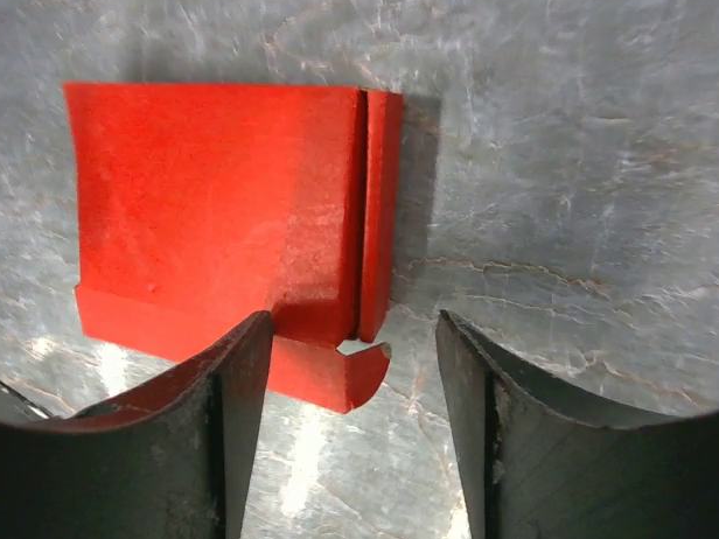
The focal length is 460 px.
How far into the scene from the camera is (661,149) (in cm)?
12.6

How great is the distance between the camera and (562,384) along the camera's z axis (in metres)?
0.088

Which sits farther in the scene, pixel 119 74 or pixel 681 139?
pixel 119 74

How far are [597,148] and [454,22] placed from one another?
0.057 metres

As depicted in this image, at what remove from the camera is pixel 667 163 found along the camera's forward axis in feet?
0.415

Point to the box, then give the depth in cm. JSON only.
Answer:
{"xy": [223, 208], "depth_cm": 15.2}

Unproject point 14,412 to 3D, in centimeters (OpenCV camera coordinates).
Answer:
(-24.1, 10.0, 31.5)

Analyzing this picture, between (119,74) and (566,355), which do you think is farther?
(119,74)

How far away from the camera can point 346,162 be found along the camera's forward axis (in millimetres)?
133

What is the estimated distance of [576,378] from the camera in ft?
0.506

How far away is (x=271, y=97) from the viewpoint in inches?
5.45

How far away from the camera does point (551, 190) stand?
0.140m

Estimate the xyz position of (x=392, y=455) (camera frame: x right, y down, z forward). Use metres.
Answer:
(0.014, 0.079, 0.195)

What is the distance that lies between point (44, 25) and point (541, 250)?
234 mm

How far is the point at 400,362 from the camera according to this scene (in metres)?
0.180

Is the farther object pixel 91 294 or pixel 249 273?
pixel 91 294

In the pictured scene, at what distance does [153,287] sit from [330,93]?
97 millimetres

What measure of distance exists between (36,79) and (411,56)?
0.614 feet
